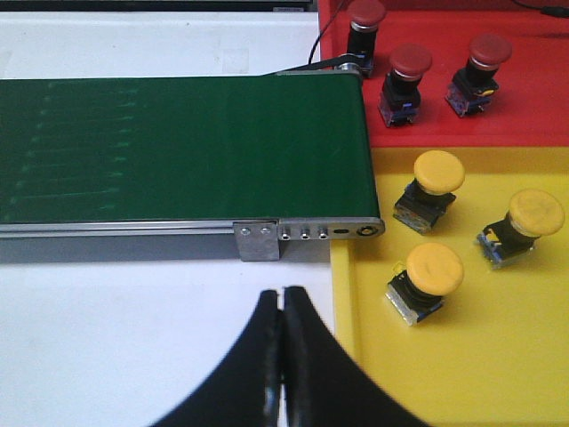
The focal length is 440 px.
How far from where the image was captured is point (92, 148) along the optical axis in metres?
0.360

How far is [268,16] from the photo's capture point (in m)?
0.553

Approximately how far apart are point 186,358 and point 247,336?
28.3 cm

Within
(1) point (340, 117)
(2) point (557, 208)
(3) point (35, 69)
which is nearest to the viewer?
(2) point (557, 208)

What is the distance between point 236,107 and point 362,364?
234mm

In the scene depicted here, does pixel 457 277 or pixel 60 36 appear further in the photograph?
pixel 60 36

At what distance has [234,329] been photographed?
0.355m

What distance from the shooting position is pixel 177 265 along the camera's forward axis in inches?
15.11

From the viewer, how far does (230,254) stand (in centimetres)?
38.8

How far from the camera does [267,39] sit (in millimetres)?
532

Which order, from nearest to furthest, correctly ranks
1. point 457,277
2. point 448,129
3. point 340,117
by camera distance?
point 457,277, point 340,117, point 448,129

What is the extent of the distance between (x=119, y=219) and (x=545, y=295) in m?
0.345

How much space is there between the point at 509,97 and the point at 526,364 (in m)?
0.279

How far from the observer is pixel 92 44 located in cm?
53.1

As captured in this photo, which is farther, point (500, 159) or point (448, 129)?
point (448, 129)

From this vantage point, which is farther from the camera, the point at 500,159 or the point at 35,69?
the point at 35,69

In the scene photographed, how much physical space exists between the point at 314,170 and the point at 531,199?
161 millimetres

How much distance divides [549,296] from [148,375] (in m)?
0.328

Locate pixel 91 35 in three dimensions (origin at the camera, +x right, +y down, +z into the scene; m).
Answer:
(-0.232, -0.205, 0.539)

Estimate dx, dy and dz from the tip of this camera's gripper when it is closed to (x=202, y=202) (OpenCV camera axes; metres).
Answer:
(-0.064, -0.033, 0.217)

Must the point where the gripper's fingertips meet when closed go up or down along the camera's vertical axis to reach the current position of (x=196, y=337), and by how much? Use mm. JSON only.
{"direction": "down", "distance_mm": 76}

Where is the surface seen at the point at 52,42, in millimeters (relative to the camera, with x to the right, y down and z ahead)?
(-276, -194, 534)

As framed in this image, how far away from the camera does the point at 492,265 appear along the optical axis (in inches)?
14.81

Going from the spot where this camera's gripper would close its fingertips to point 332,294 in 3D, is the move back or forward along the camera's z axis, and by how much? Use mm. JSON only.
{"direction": "forward", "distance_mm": 223}

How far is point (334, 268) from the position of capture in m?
0.349

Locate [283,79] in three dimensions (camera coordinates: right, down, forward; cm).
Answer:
(0.1, -11.2, 39.7)

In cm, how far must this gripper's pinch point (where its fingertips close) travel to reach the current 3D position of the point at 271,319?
2.4
